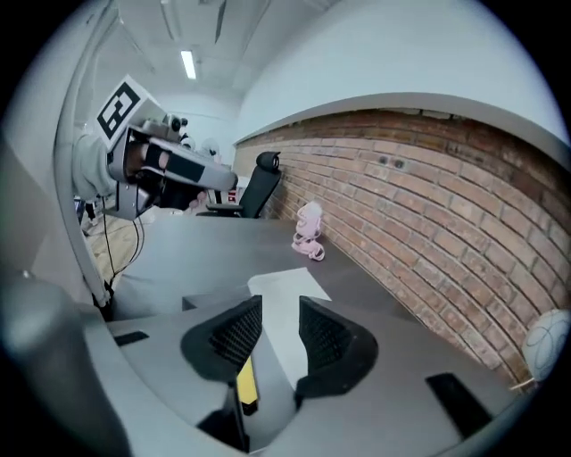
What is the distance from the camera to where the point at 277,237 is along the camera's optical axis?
57.3cm

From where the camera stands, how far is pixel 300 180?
930 mm

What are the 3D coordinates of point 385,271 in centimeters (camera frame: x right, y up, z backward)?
(40.2, -16.1, -43.7)

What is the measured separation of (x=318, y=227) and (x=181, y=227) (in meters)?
0.568

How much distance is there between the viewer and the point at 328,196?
70.8 centimetres

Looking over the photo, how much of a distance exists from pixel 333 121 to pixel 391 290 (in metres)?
0.916

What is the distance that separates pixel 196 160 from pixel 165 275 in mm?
313

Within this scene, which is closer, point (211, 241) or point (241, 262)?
point (241, 262)

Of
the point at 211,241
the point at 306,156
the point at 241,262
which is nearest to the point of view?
the point at 241,262

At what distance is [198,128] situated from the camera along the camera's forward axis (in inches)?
109.69

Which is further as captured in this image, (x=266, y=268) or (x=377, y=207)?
(x=377, y=207)

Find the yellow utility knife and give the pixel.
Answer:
[246, 385]

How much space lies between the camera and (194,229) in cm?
46.3

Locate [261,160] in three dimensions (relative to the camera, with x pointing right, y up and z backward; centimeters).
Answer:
(-18.3, 62.4, -110.8)

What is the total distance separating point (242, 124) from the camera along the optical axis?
7.731 ft

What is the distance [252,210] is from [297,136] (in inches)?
28.18

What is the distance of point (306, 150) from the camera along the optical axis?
0.868 meters

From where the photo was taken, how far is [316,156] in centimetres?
78.8
